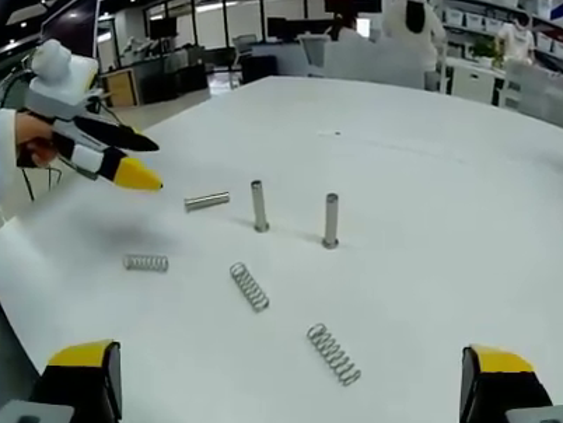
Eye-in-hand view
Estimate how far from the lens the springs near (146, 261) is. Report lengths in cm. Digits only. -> 29.4
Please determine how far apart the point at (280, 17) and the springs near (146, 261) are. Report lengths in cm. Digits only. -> 570.5
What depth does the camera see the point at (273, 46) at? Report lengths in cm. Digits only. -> 431.7
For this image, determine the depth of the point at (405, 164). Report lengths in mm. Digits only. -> 446
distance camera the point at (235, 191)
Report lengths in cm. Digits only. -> 40.5
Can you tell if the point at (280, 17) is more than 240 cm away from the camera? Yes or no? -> yes
